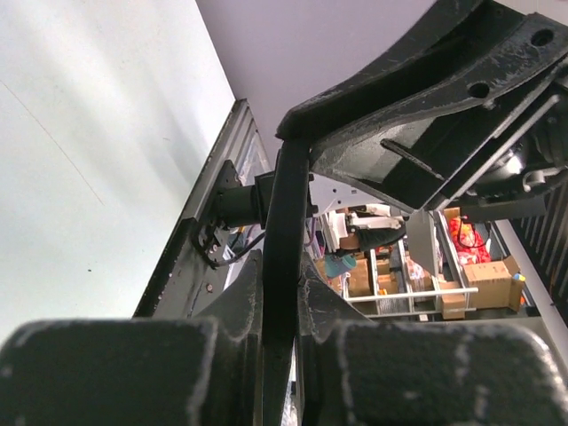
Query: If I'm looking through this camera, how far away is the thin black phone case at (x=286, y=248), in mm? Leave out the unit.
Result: 108
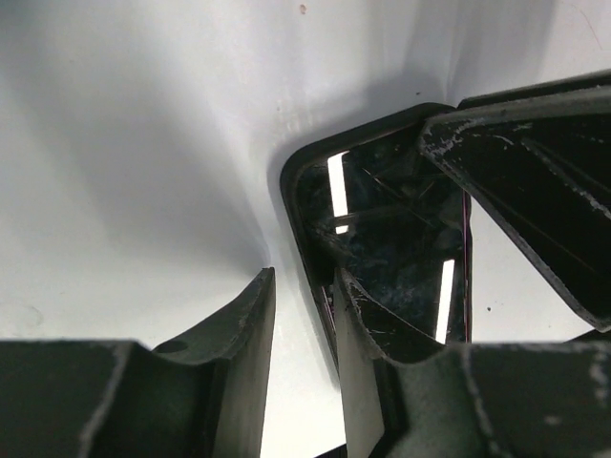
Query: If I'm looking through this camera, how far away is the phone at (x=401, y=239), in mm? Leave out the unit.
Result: 159
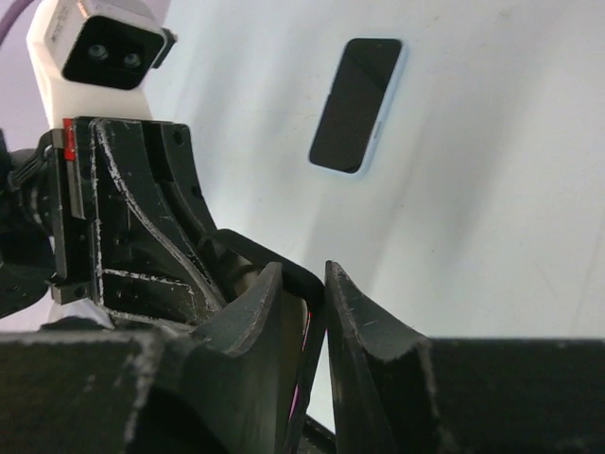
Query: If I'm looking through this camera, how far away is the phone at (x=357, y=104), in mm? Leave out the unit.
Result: 388
